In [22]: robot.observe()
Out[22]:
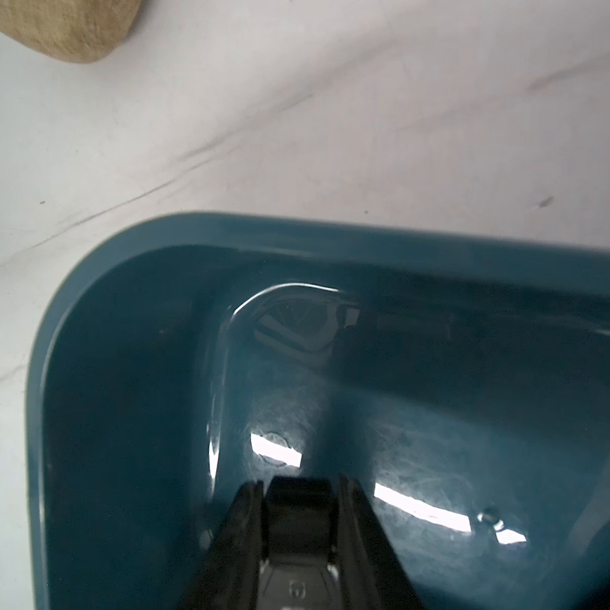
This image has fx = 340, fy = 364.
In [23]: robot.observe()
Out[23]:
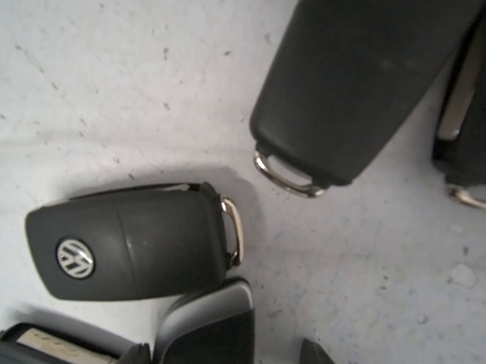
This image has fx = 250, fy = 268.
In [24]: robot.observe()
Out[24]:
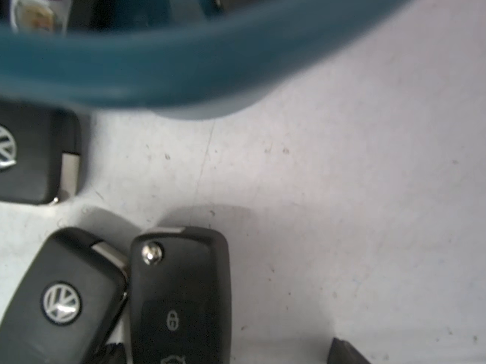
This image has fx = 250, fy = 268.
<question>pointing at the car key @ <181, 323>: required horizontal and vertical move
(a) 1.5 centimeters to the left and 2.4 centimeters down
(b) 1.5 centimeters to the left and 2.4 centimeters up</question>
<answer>b</answer>
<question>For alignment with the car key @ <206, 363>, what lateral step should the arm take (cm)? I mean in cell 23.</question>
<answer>0.8 centimeters to the left</answer>
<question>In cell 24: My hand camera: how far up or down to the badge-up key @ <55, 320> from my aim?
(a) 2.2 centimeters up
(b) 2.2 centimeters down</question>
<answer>a</answer>
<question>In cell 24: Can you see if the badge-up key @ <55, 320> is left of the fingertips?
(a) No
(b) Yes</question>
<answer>b</answer>
